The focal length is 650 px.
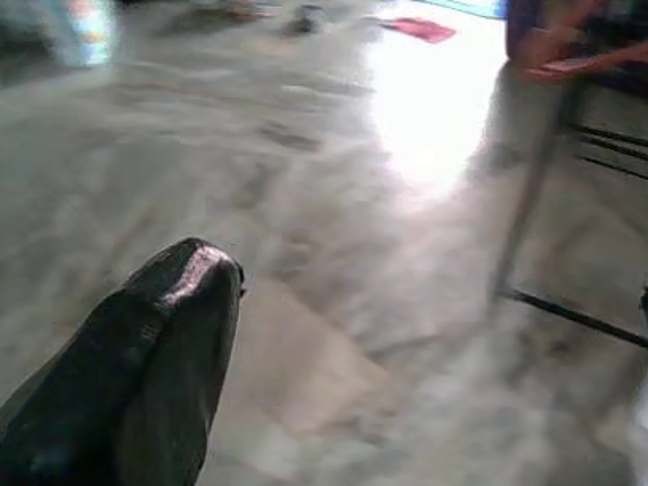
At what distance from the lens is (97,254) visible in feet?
3.675

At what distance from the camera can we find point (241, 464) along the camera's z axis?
33.37 inches

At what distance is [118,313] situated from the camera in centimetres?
7.2

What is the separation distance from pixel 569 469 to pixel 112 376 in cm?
88.9

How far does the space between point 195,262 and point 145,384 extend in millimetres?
25

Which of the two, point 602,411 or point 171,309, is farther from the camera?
point 602,411

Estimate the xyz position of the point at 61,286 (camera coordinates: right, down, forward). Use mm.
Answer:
(-411, 69, 1060)

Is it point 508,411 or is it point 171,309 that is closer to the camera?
point 171,309

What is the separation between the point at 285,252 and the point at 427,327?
287 millimetres

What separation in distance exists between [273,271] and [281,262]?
27mm

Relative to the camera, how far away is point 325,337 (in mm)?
994

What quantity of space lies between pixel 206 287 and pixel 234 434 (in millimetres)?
837

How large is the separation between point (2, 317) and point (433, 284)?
66.9cm

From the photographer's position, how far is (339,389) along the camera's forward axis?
0.923 meters

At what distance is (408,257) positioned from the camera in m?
1.140

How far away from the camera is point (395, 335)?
0.999 metres

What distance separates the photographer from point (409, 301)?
1055 millimetres

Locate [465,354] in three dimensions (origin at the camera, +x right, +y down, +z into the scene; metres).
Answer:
(0.216, 0.171, 0.969)

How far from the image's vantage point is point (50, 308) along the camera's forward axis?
1.023 metres

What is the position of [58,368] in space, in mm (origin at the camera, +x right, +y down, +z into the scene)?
(-26, 13, 67)
